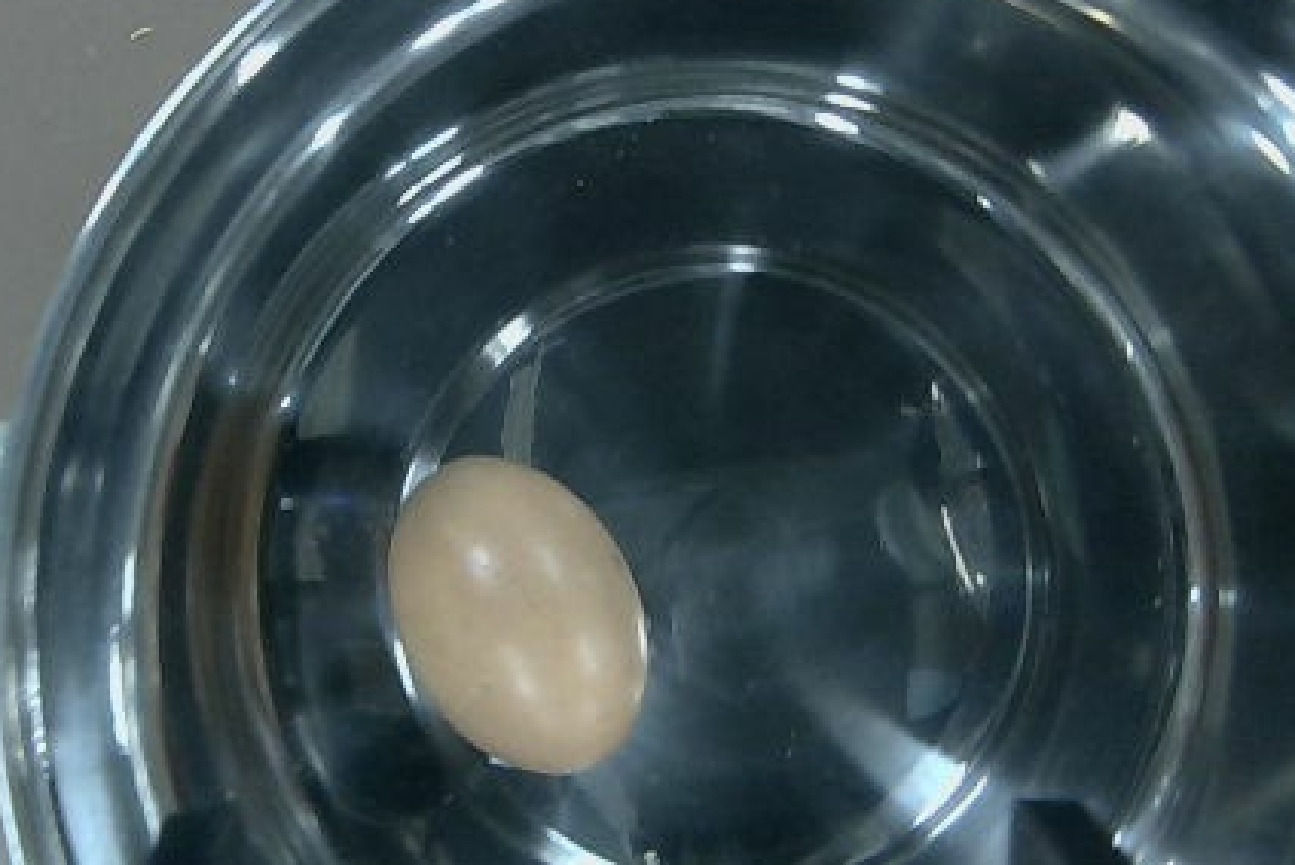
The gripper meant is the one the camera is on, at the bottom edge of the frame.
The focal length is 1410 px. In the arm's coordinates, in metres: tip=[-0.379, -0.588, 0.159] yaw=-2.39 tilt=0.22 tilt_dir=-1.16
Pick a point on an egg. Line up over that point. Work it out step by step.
Egg: pixel (514, 597)
Spot straight below the gripper: (535, 720)
Offset right in the image: about -0.004 m
Offset up in the image: about 0.023 m
Image right, in the arm's axes = (cos(yaw), sin(yaw)) = (cos(-2.39), sin(-2.39)) = (-0.731, -0.683)
Image up, in the arm's axes = (-sin(yaw), cos(yaw)) = (0.683, -0.731)
Move = offset right * image right + offset up * image up = -0.004 * (-0.731, -0.683) + 0.023 * (0.683, -0.731) = (0.019, -0.014) m
Target = tip + move = (-0.379, -0.588) + (0.019, -0.014) = (-0.360, -0.602) m
Length of the move = sqrt(0.019^2 + (-0.014)^2) = 0.024 m
Lined up before moving (within 0.02 m)? 0.024 >= 0.02, so no
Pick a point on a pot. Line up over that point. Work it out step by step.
Pot: pixel (881, 178)
Spot straight below the gripper: (535, 720)
Offset right in the image: about 0.066 m
Offset up in the image: about 0.100 m
Image right, in the arm's axes = (cos(yaw), sin(yaw)) = (cos(-2.39), sin(-2.39)) = (-0.731, -0.683)
Image up, in the arm's axes = (-sin(yaw), cos(yaw)) = (0.683, -0.731)
Move = offset right * image right + offset up * image up = 0.066 * (-0.731, -0.683) + 0.100 * (0.683, -0.731) = (0.020, -0.118) m
Target = tip + move = (-0.379, -0.588) + (0.020, -0.118) = (-0.359, -0.706) m
Length of the move = sqrt(0.020^2 + (-0.118)^2) = 0.120 m
Lined up before moving (within 0.02 m)? 0.120 >= 0.02, so no
